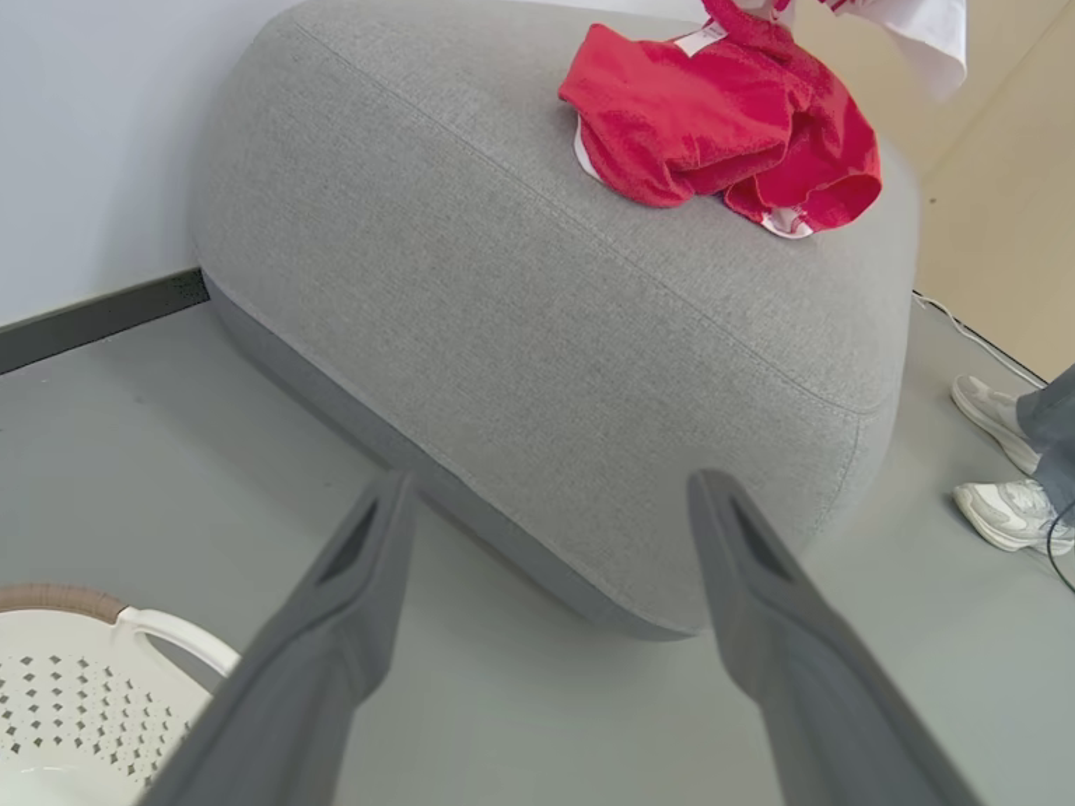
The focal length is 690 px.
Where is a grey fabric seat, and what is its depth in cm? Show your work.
Pixel: (570, 344)
Opposite edges: (231, 74), (877, 466)
Apparent size = sqrt((877 - 231)^2 + (466 - 74)^2) = 756 px
Real size: about 51.1 cm
Distance from the camera = focal length * real size / apparent size = 690 * 51.1 / 756 = 46.6 cm
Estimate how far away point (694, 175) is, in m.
0.43
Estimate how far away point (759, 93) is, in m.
0.41
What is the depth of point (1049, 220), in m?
1.43
